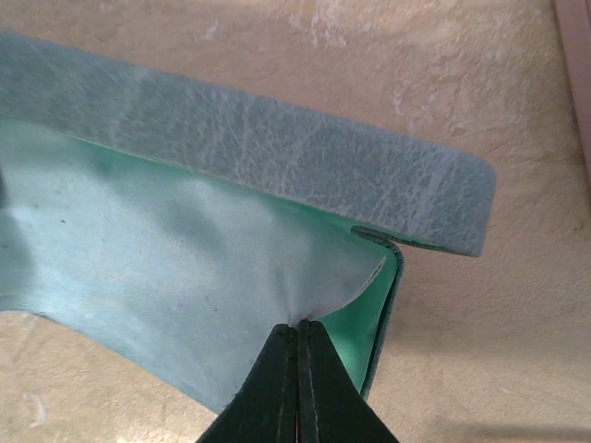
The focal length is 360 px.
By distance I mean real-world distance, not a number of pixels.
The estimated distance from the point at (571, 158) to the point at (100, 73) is 155 mm.
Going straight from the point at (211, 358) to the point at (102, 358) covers 58 mm.
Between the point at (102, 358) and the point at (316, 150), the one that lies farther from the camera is the point at (102, 358).
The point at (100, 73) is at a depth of 67 mm.
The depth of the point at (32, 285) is 125 mm.
